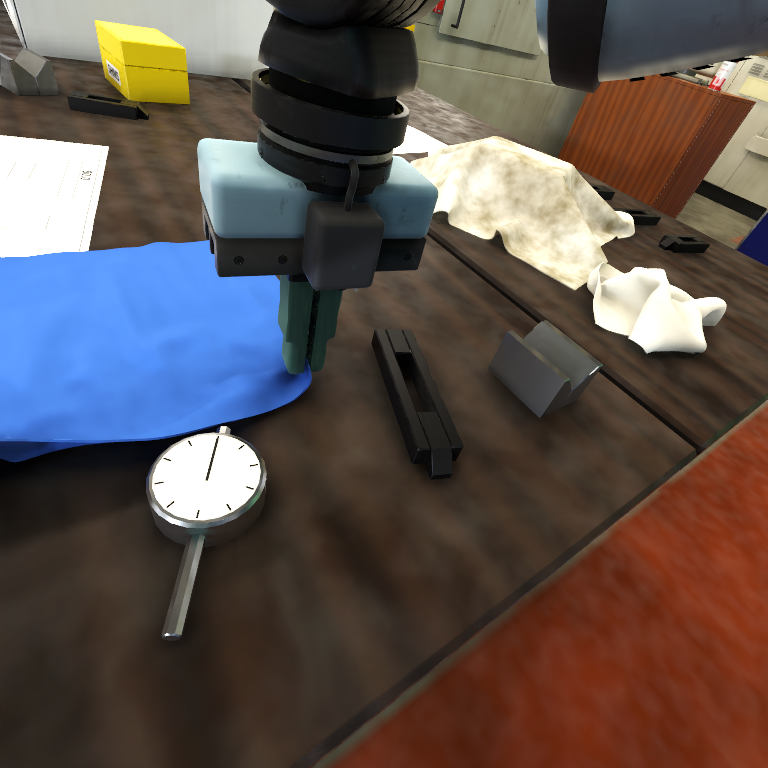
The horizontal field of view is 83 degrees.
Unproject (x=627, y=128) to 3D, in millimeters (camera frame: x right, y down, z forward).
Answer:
(1485, -1559, 2633)

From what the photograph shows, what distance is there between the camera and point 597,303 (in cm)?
47.3

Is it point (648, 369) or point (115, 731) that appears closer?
point (115, 731)

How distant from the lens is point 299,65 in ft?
0.53

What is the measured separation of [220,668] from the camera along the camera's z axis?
17.8 cm

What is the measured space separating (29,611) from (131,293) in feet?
0.75

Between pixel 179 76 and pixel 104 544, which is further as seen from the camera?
pixel 179 76

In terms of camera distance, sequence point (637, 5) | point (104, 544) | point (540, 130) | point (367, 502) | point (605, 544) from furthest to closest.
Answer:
1. point (540, 130)
2. point (605, 544)
3. point (367, 502)
4. point (104, 544)
5. point (637, 5)

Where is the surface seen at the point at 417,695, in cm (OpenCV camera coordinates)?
(7.0, 64.7, 89.7)

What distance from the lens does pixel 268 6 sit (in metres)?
0.84

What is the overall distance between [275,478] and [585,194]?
25.40 inches

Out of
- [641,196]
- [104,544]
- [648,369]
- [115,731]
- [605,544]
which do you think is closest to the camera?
[115,731]

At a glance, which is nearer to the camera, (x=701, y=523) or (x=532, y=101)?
(x=701, y=523)

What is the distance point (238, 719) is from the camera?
0.17m

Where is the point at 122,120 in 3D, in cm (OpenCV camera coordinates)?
(-35.7, -36.0, 59.0)

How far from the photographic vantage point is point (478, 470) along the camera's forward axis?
0.28 m

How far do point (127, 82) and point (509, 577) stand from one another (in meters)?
0.81

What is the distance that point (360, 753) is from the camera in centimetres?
81.1

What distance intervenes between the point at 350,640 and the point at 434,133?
3.211 feet

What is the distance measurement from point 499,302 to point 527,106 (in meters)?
2.98

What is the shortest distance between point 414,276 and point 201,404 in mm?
267

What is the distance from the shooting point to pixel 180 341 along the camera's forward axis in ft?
1.00

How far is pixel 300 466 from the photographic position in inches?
10.07
